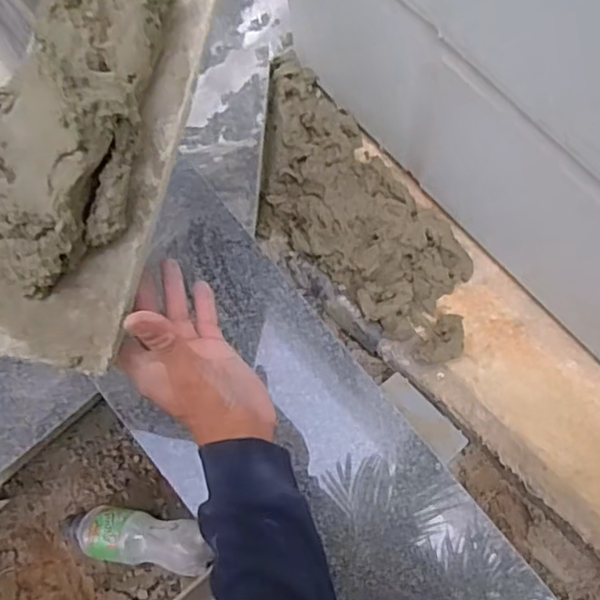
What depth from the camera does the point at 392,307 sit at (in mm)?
678

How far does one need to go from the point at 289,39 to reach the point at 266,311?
0.375 m

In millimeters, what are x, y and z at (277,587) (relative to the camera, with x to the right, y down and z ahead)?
(-15, 185, 365)

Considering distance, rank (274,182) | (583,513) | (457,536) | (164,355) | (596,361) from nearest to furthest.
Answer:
(164,355) → (457,536) → (583,513) → (596,361) → (274,182)

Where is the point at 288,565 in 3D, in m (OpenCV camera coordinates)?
(-0.008, 0.173, 0.373)

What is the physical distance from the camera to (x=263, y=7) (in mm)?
856

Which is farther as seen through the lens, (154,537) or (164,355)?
(154,537)

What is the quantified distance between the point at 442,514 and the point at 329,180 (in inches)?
16.23

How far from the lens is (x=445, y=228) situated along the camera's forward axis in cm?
71.6

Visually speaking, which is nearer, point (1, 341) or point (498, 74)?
point (1, 341)

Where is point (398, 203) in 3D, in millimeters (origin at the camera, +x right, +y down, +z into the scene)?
(117, -104, 744)

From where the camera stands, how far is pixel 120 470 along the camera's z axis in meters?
0.716

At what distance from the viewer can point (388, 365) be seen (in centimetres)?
69.7

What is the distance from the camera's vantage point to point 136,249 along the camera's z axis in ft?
1.480

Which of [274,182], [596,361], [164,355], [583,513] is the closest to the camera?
[164,355]

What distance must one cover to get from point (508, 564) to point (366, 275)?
13.66 inches

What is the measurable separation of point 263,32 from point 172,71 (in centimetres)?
37.3

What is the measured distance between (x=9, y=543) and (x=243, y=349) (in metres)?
0.387

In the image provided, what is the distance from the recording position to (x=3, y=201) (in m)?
0.420

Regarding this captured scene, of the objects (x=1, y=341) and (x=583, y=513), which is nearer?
(x=1, y=341)

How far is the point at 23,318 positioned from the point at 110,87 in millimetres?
159

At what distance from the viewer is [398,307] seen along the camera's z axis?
67.7cm

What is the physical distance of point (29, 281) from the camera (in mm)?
437
